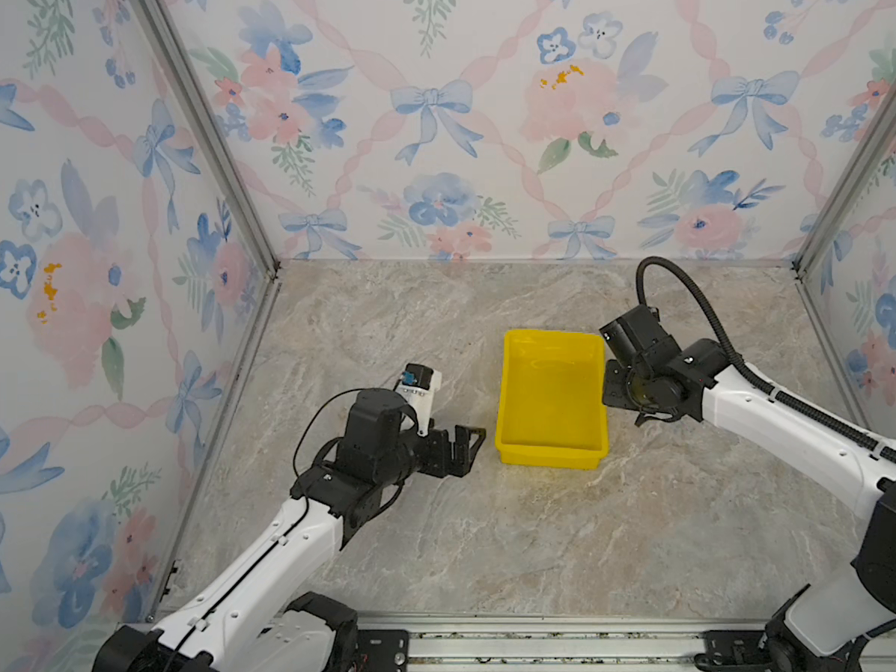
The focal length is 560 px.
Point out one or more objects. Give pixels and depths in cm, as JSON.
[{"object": "yellow plastic bin", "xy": [552, 416], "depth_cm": 99.4}]
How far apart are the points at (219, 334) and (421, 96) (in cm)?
58.8
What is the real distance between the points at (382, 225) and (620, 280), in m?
0.522
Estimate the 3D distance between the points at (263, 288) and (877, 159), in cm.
126.0
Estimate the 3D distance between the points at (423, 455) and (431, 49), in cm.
64.5
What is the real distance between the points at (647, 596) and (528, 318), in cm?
54.3
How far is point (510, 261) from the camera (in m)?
1.233
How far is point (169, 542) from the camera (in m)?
0.907
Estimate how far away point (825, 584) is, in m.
0.580
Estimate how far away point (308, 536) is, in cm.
54.1
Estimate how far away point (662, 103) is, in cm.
97.8
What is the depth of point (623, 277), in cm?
120.6
